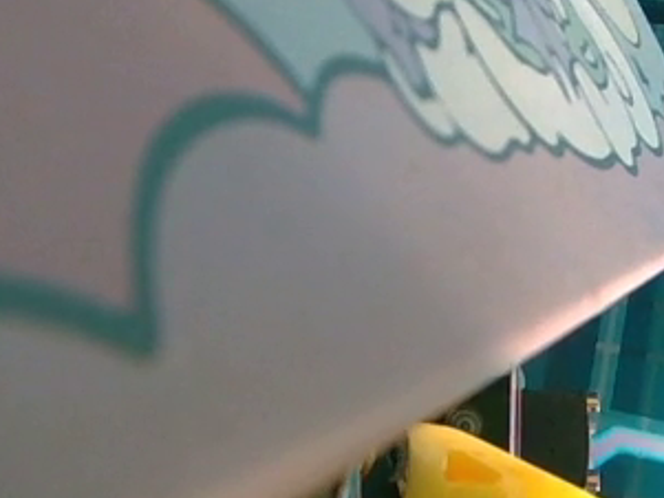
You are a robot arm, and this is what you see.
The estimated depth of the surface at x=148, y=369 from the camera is 4.8 centimetres.
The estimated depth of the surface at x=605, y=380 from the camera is 66.6 centimetres.
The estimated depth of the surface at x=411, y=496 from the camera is 7.7 centimetres.
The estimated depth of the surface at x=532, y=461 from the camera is 21.1 centimetres.
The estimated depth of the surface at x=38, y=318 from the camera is 4.4 centimetres.
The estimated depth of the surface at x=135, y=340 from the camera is 4.8 centimetres.
